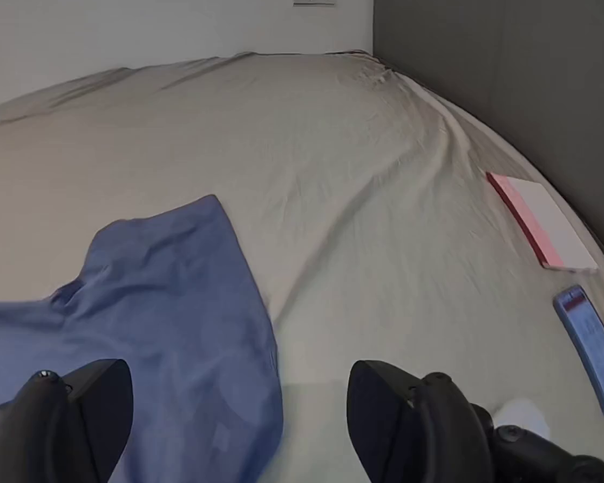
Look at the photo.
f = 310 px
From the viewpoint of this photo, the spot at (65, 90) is 0.833 m away.
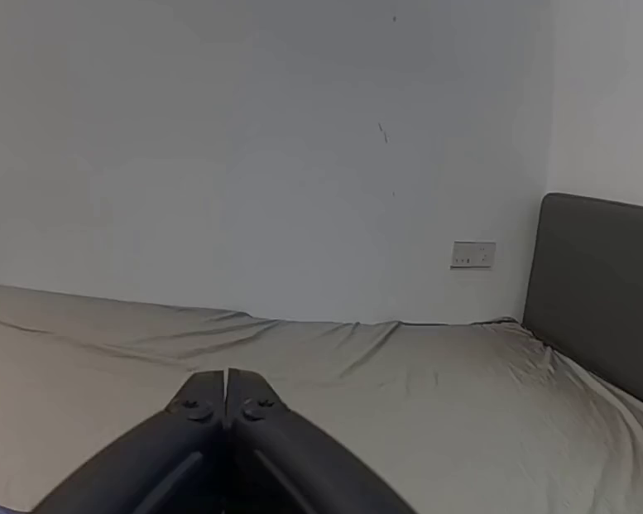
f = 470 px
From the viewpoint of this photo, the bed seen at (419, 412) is 1.086 m away.
